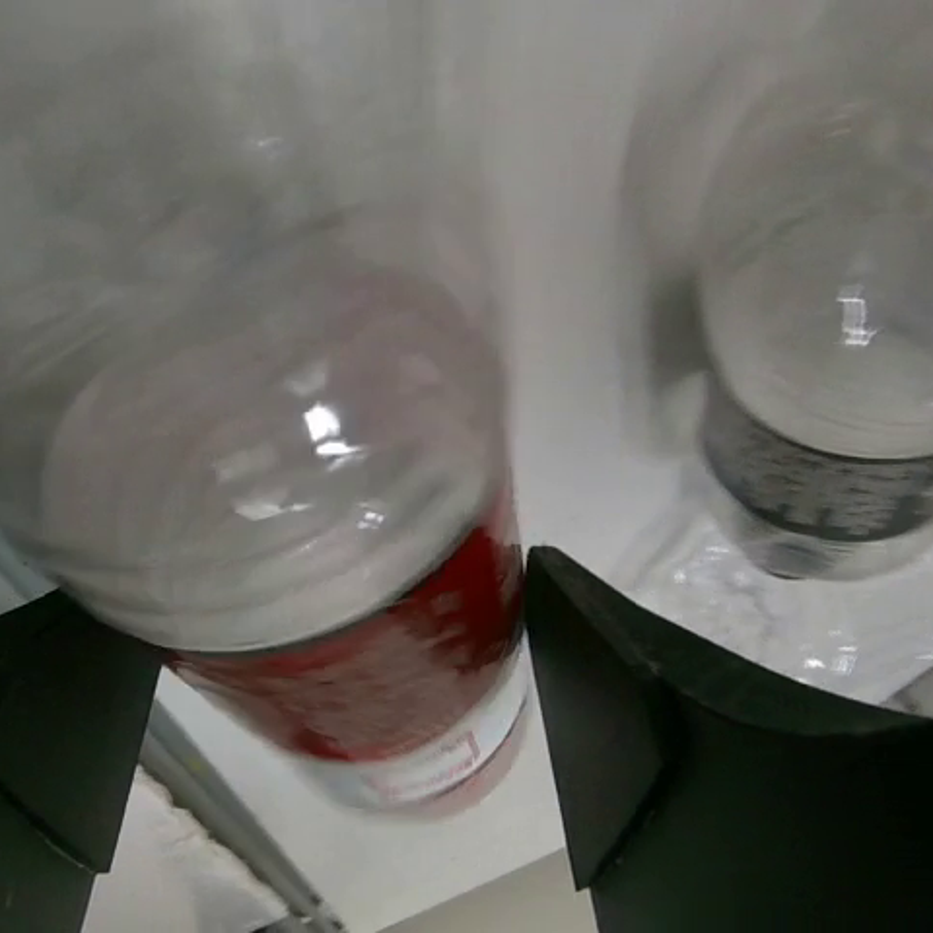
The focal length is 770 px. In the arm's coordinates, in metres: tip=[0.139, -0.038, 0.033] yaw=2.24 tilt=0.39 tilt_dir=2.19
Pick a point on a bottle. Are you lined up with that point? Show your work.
Bottle: pixel (838, 554)
Where the gripper would land: (344, 559)
Offset right in the image: about 0.106 m
Offset up in the image: about -0.019 m
Image right, in the arm's axes = (cos(yaw), sin(yaw)) = (cos(2.24), sin(2.24)) = (-0.620, 0.784)
Image up, in the arm's axes = (-sin(yaw), cos(yaw)) = (-0.784, -0.620)
Move = offset right * image right + offset up * image up = 0.106 * (-0.620, 0.784) + (-0.019) * (-0.784, -0.620) = (-0.051, 0.095) m
Target = tip + move = (0.139, -0.038) + (-0.051, 0.095) = (0.088, 0.057) m
Length of the move = sqrt((-0.051)^2 + 0.095^2) = 0.108 m
Lined up (within 0.02 m)? 0.108 >= 0.02, so no
